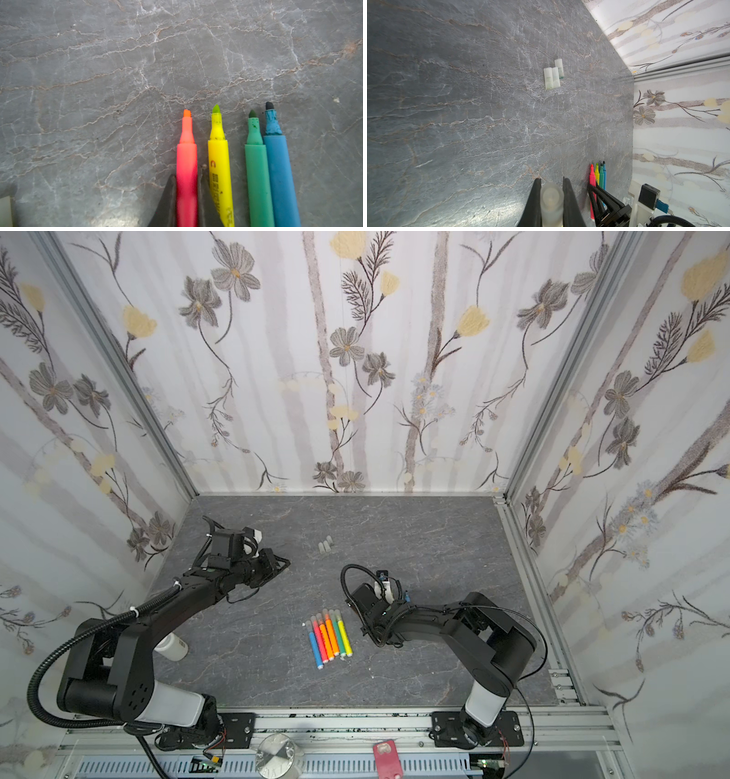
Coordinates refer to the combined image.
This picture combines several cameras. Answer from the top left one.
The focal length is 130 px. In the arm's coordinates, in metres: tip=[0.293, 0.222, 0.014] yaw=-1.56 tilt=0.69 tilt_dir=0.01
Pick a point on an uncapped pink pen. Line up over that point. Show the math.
Uncapped pink pen: at (186, 157)
Where the gripper would land: (184, 182)
Offset right in the image: about 0.001 m
Offset up in the image: about 0.017 m
Image right, in the arm's axes = (cos(yaw), sin(yaw)) = (cos(-1.56), sin(-1.56)) = (0.011, -1.000)
Image up, in the arm's axes = (-sin(yaw), cos(yaw)) = (1.000, 0.011)
Move = offset right * image right + offset up * image up = 0.001 * (0.011, -1.000) + 0.017 * (1.000, 0.011) = (0.017, -0.001) m
Goal = tip + move = (0.293, 0.222) + (0.017, -0.001) = (0.310, 0.221) m
Distance to move = sqrt(0.017^2 + (-0.001)^2) = 0.017 m
Lined up before moving (within 0.02 m)? 0.017 < 0.02, so yes
